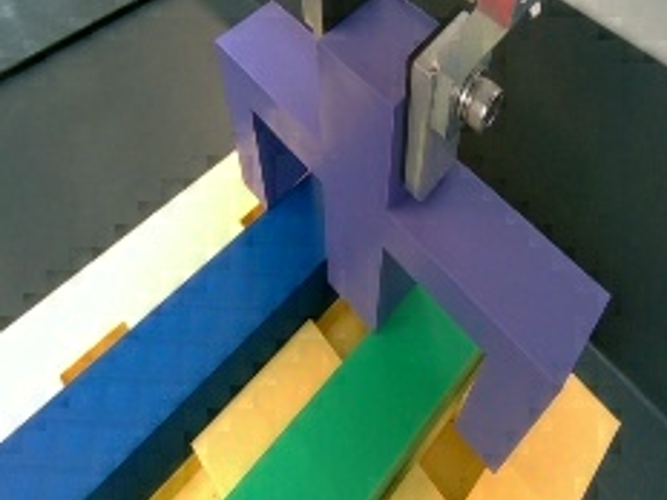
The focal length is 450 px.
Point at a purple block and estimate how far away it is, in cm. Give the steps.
Position in the image: (337, 102)
Endpoints: (265, 10), (565, 374)
Size in pixels = √((565 − 265)² + (374 − 10)²) = 472 px
Physical size ≈ 15.8 cm
Distance = focal length × physical size ÷ size in pixels = 450 × 15.8 ÷ 472 = 15.1 cm
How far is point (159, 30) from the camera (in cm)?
41.1
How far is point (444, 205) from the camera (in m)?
0.15
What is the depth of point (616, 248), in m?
0.26
